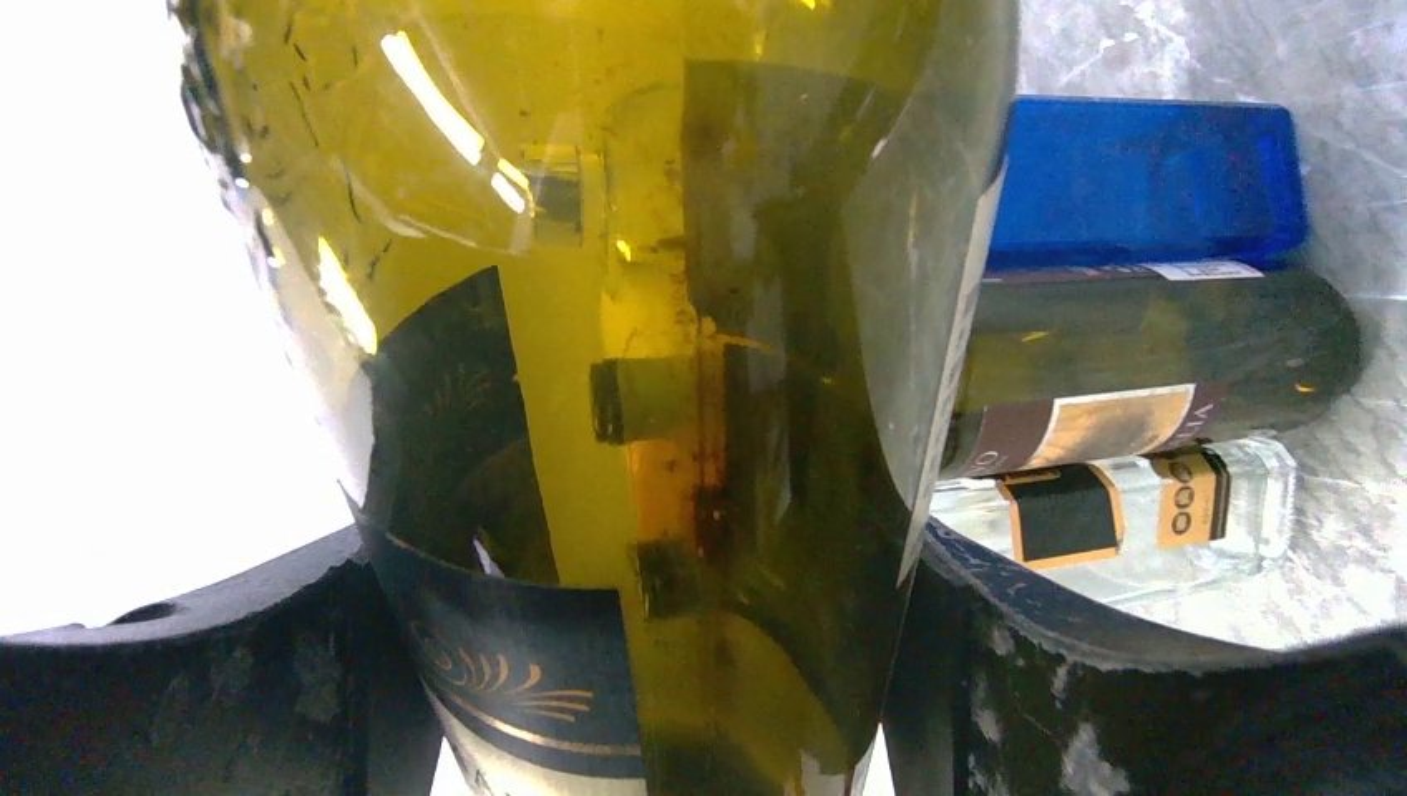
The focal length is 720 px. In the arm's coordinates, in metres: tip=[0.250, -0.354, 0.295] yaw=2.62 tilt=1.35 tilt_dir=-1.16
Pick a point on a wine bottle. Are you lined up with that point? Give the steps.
Wine bottle: pixel (1130, 357)
Where the gripper would land if it went straight down: right of the image
Gap right in the image ≈ -0.052 m
Gap up in the image ≈ 0.010 m
Image right, in the arm's axes = (cos(yaw), sin(yaw)) = (cos(2.62), sin(2.62)) = (-0.867, 0.498)
Image up, in the arm's axes = (-sin(yaw), cos(yaw)) = (-0.498, -0.867)
Move = gap right · image right + gap up · image up = -0.052 · (-0.867, 0.498) + 0.010 · (-0.498, -0.867) = (0.040, -0.035) m
New position = tip + move = (0.250, -0.354) + (0.040, -0.035) = (0.290, -0.389) m
Distance to move = √(0.040² + (-0.035)²) = 0.053 m
Lined up (within 0.02 m)? 0.053 ≥ 0.02, so no
